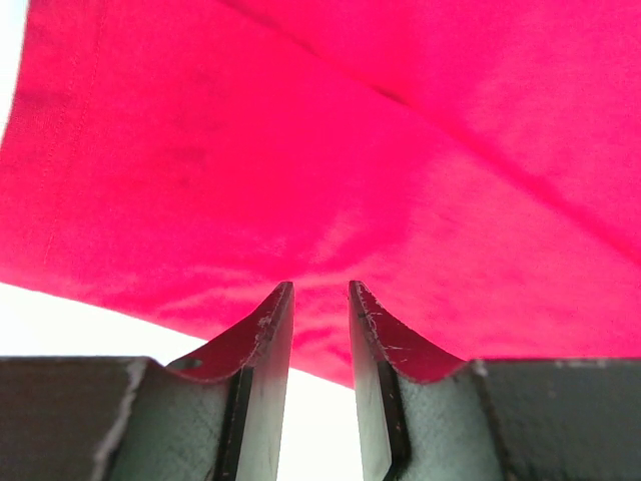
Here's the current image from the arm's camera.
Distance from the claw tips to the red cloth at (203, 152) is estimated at 0.074 m.
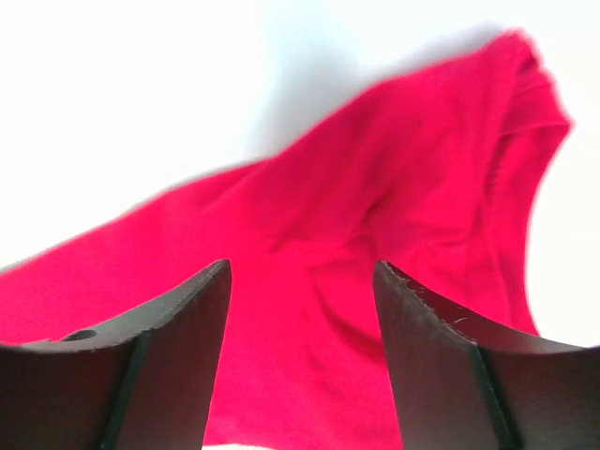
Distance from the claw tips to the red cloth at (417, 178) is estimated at 0.069 m.
